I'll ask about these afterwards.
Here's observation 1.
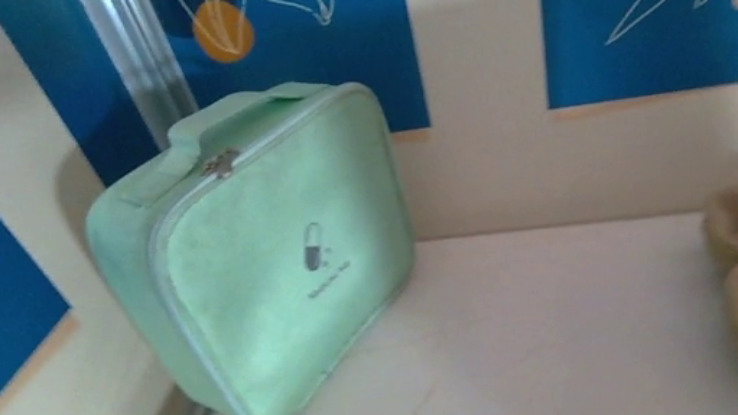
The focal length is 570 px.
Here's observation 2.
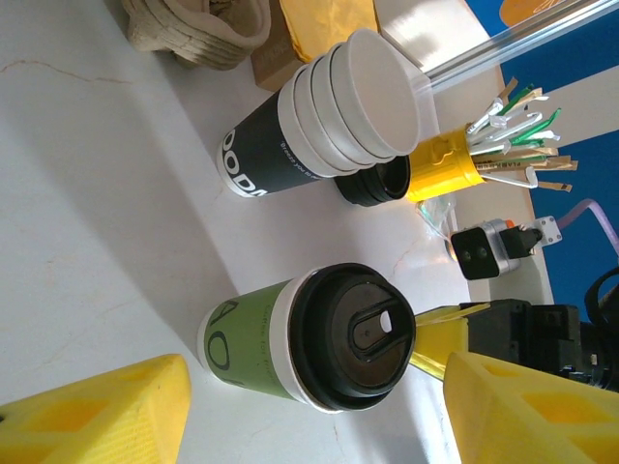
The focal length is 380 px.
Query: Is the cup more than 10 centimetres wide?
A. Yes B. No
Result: B
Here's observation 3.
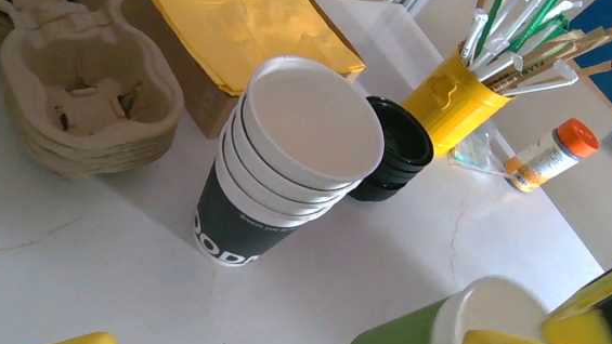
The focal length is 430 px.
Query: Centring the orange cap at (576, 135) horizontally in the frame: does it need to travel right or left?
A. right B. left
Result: B
